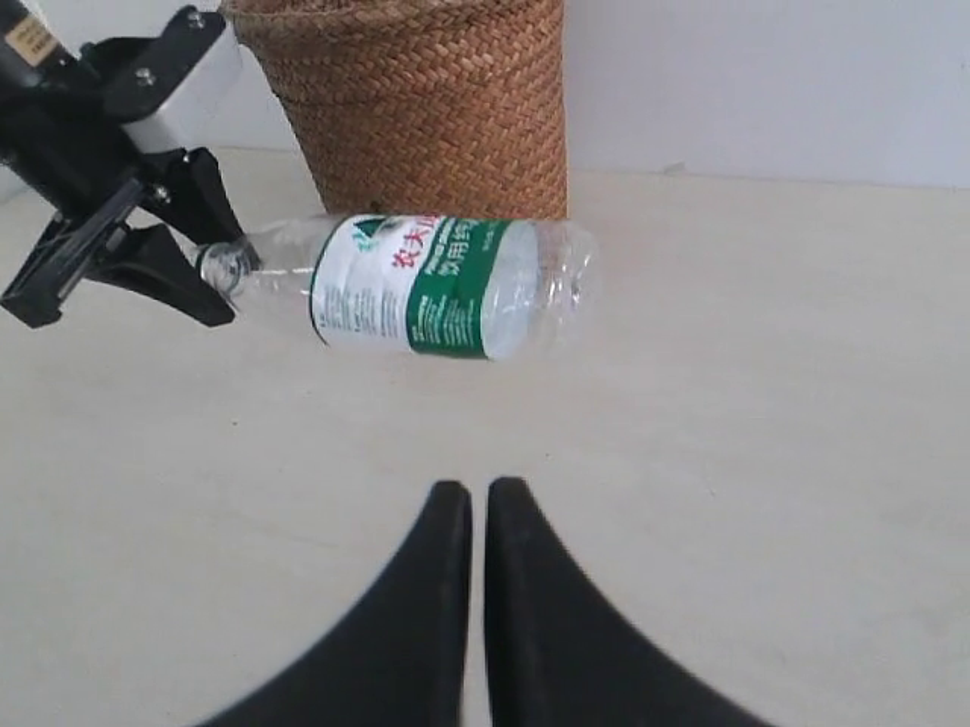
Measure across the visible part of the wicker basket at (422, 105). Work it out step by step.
Physical size ~ 19.9 cm
Edge pixels: (285, 109), (563, 109)
Size in the image = 563 - 285 = 278 px
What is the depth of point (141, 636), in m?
0.416
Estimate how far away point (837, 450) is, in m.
0.427
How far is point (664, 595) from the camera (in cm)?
37.7
